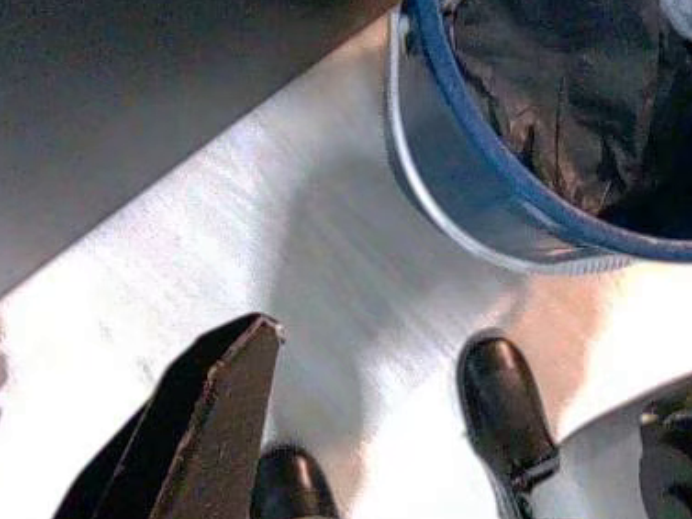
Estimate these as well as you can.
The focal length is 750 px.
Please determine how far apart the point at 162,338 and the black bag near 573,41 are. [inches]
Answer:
15 in
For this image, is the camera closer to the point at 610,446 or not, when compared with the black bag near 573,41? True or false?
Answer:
true
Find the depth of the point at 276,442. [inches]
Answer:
25 in
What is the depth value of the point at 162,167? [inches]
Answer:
24 in
